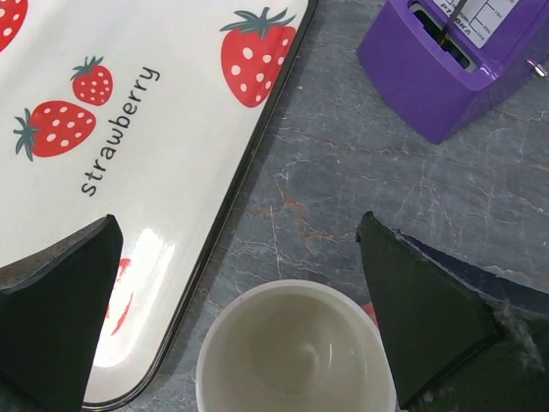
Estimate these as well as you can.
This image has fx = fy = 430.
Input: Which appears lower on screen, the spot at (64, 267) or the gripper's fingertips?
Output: the spot at (64, 267)
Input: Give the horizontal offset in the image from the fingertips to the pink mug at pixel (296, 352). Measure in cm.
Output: right: 3.5
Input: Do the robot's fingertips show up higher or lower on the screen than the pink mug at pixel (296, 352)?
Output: higher
